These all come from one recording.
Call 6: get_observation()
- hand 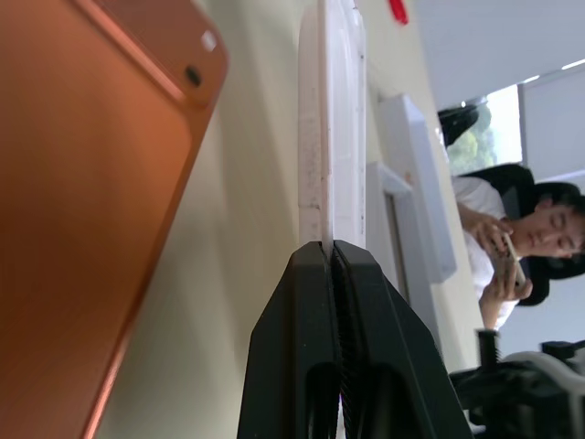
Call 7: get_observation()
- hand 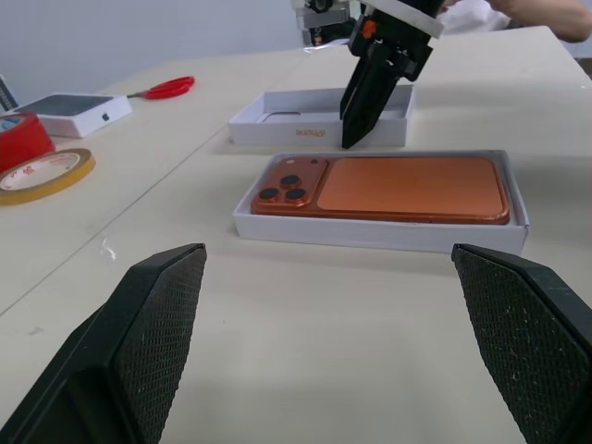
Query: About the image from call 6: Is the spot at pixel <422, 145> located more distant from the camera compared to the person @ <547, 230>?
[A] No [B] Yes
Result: [A] No
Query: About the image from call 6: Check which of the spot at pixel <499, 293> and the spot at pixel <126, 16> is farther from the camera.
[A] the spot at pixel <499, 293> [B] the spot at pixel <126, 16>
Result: [A] the spot at pixel <499, 293>
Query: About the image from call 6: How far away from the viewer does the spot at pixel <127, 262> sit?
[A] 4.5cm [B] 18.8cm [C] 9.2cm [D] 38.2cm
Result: [C] 9.2cm
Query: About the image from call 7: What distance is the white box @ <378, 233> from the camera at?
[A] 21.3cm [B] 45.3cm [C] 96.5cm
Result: [A] 21.3cm
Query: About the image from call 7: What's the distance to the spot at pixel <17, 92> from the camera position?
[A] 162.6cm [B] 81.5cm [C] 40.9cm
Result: [B] 81.5cm
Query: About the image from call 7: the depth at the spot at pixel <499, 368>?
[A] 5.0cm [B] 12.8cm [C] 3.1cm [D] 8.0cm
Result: [D] 8.0cm
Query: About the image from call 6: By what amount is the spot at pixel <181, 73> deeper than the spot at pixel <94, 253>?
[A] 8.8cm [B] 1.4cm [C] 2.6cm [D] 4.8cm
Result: [C] 2.6cm
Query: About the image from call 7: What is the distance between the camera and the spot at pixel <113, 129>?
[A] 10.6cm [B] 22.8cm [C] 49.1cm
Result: [C] 49.1cm
